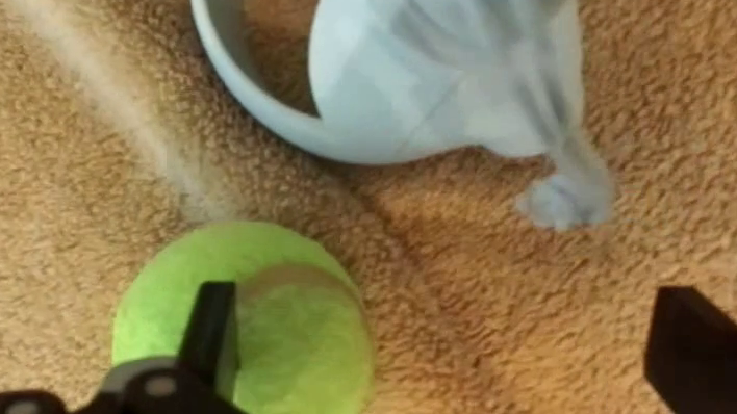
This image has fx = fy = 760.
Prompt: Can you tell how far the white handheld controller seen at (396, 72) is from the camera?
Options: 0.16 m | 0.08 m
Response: 0.16 m

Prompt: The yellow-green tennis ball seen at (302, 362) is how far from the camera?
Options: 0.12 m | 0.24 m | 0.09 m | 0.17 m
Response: 0.17 m

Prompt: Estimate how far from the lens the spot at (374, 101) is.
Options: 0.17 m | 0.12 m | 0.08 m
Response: 0.17 m

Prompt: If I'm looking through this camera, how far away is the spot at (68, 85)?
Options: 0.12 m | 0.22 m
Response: 0.22 m

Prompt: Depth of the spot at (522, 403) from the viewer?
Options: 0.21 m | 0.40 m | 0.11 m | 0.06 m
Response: 0.21 m

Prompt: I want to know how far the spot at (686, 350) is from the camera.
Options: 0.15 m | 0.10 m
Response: 0.15 m

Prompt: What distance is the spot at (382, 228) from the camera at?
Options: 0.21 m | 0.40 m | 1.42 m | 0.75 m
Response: 0.21 m

